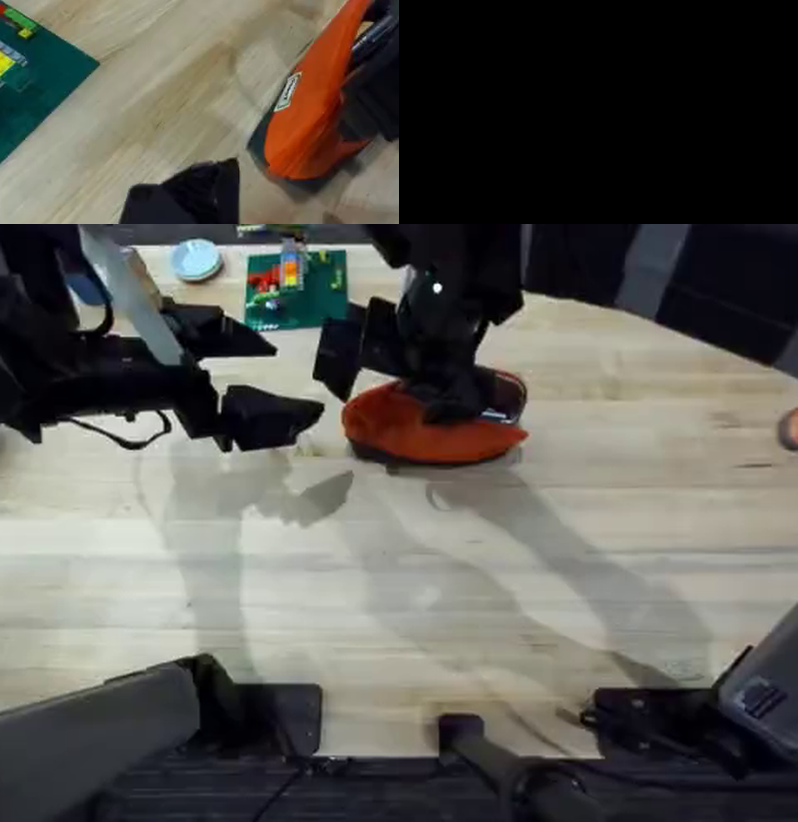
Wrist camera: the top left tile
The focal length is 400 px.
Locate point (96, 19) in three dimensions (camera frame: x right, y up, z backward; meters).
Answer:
(-0.102, 0.093, -0.422)

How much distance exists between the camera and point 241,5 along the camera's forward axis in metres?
0.442

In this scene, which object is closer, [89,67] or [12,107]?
[12,107]

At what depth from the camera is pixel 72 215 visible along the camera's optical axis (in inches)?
12.86

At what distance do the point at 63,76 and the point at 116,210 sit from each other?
137 mm

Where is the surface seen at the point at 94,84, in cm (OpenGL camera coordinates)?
(-9.7, 2.5, -38.6)

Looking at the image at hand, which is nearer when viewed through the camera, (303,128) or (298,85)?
(303,128)

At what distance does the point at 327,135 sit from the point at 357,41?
136 mm

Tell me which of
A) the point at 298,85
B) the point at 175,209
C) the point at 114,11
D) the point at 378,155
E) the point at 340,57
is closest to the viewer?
the point at 175,209

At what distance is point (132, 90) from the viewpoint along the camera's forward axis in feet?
1.262

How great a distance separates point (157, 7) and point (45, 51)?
4.71 inches

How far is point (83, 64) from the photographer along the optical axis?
0.394 m

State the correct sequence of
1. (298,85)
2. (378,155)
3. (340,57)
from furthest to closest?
(378,155) > (298,85) > (340,57)

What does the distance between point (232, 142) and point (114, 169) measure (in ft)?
0.347

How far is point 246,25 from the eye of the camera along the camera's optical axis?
1.406 feet

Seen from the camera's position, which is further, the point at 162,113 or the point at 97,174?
the point at 162,113

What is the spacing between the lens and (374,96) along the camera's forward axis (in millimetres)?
216

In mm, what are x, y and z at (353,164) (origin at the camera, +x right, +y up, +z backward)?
(144, -49, -357)

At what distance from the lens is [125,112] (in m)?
0.373

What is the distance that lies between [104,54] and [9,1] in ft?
0.373

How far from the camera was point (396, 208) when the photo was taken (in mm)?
338

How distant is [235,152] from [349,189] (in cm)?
10.9

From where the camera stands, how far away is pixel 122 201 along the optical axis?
1.094 ft
